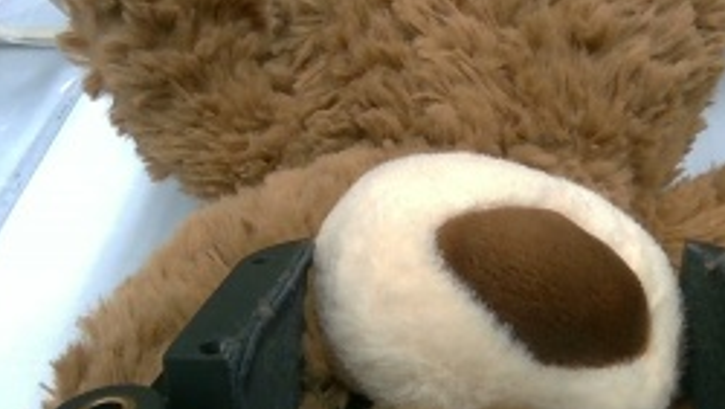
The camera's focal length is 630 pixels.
Report the depth value at pixel 456,195. Answer in centimetres. Reply in plain English.
Close to 11.2 centimeters.

Please compute the straight-line distance between pixel 419,378 and pixel 456,195. Answer in centimetres. Reply in plain English.
My estimate is 3.4 centimeters.

Out of pixel 79,152 and pixel 303,120, which is closer in? Reply in plain English.
It looks like pixel 303,120 is nearer.

Estimate the true distance between pixel 303,120 and pixel 546,361. Answer in centimetres. Reply in plain English.
Roughly 11.2 centimeters in a straight line.

I'd like to know which is nearer the camera: pixel 253,79 or pixel 546,361. Reply in plain English.
I'd say pixel 546,361.

Please compute the straight-line distance between pixel 79,152 and pixel 253,79. Answer in centimetres. Reply in plain English.
13.1 centimeters or so.

I want to know how far pixel 419,378 is from the camera. Answer in centimetres. Reply in plain English.
Maybe 9.3 centimeters.

Estimate how far from the lens pixel 355,378 is. Answer in centimetres. Reply in plain English.
I'd say 9.5 centimeters.

